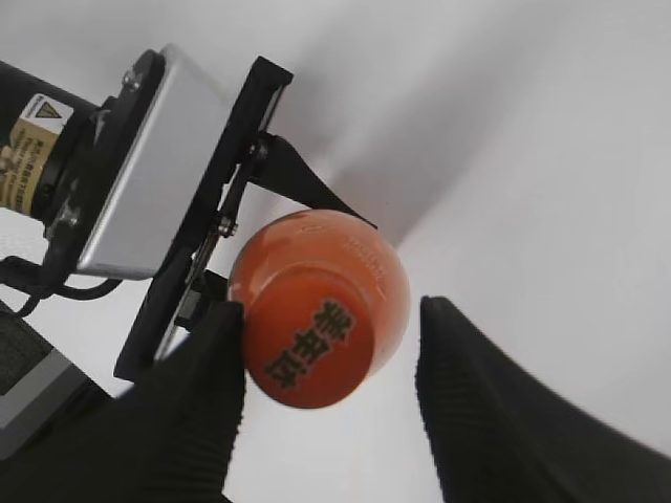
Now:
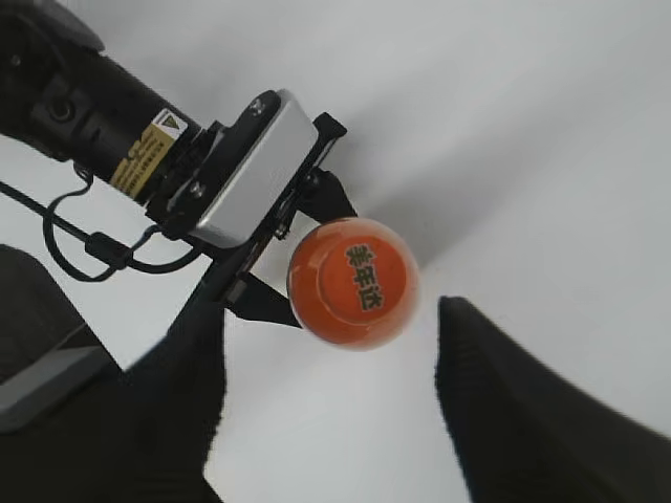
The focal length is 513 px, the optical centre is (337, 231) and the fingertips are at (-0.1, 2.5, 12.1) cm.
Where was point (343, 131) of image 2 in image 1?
[288, 76]
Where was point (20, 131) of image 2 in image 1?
out of view
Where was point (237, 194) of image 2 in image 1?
[125, 213]
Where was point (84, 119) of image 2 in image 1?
out of view
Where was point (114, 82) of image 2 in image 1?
out of view
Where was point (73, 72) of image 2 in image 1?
out of view
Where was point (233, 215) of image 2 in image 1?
[128, 242]
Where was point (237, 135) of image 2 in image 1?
[113, 126]
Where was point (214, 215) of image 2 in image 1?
[98, 249]
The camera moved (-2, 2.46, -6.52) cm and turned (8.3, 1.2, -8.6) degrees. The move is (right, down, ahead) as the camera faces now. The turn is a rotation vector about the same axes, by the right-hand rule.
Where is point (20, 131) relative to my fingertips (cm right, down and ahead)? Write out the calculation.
Same point in image 1: out of view, so can't triangulate
Depth: about 25.7 cm
Right of the camera: about -15.7 cm
Down from the camera: about -5.0 cm
Offset = (right, down, depth) - fingertips = (-15.7, -5.0, 25.7) - (-0.1, 2.5, 12.1) = (-15.6, -7.5, 13.6) cm
Between the fingers? no
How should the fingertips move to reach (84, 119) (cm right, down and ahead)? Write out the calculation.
Same point in image 1: out of view, so can't triangulate
Depth: about 25.8 cm
Right of the camera = (x - centre x) * depth / focal length = (84 - 337) * 25.8 / 513 = -12.7 cm
Down from the camera = (y - centre y) * depth / focal length = (119 - 231) * 25.8 / 513 = -5.6 cm
Offset = (right, down, depth) - fingertips = (-12.7, -5.6, 25.8) - (-0.1, 2.5, 12.1) = (-12.6, -8.1, 13.7) cm
Between the fingers? no
